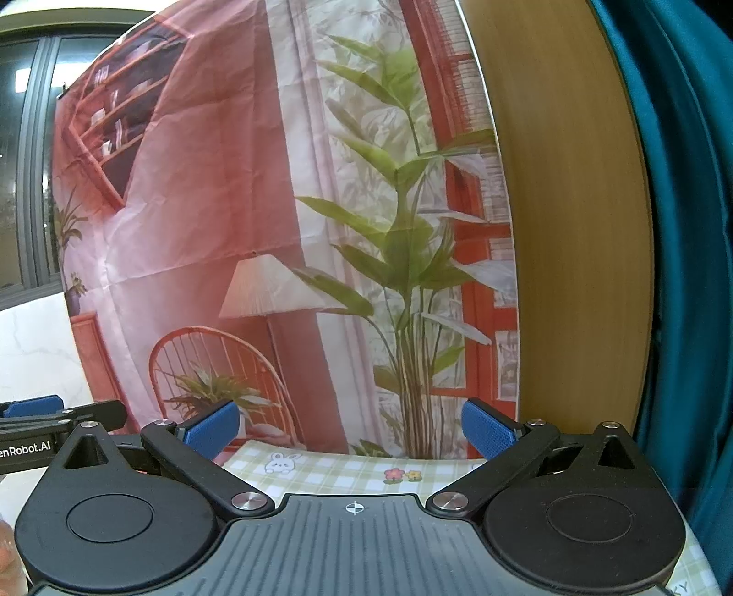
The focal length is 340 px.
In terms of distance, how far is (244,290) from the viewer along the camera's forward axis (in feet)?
2.305

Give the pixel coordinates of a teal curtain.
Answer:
(687, 229)

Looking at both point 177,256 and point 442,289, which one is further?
point 177,256

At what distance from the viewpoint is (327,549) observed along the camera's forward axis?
45mm

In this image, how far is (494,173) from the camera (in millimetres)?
549

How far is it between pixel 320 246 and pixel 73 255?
0.801 meters

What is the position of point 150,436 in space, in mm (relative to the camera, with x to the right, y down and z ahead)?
(-53, 30, 74)

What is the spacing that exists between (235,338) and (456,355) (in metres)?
0.481

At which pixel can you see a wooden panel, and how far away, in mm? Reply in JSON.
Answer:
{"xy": [568, 229], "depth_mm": 544}

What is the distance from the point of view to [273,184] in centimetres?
62.7

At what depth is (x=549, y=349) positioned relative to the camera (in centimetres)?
61.6

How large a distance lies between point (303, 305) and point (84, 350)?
0.789 metres

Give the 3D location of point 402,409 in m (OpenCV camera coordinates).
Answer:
(0.102, 0.196, 0.729)

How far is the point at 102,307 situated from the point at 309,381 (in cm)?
64.5

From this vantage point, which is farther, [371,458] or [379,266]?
[371,458]

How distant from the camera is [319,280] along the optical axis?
66.9cm

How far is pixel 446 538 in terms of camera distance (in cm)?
4.7

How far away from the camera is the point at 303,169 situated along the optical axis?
61.0 centimetres

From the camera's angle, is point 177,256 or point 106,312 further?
point 106,312
